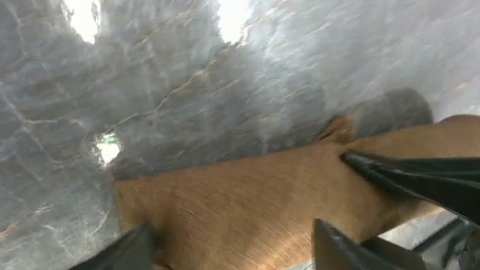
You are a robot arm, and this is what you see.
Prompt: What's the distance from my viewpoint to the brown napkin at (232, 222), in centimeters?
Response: roughly 16.0 cm

